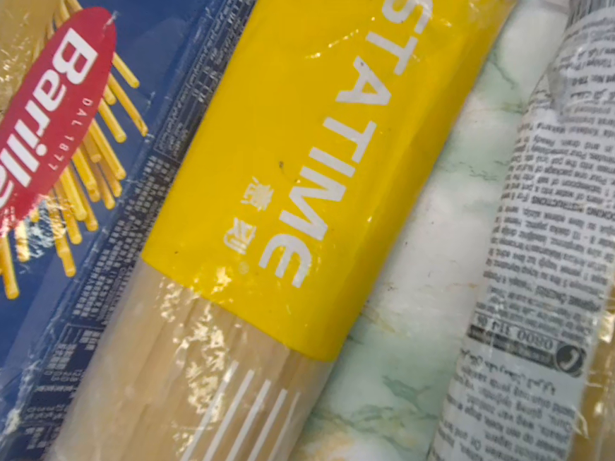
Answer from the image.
From where the camera stands, is the surface at (42, 348) or the surface at (590, 395) closer? The surface at (590, 395)
How far from the camera would you say the surface at (42, 188) is (mm)? 173 millimeters
Is the surface at (46, 58) farther from the camera than the surface at (298, 132), or is it the other way around? The surface at (46, 58)
What's the depth to the surface at (249, 170) (mm)? 157 millimeters
How far away does the surface at (294, 74) sit from the point where this was shot (mm)? 158 millimeters
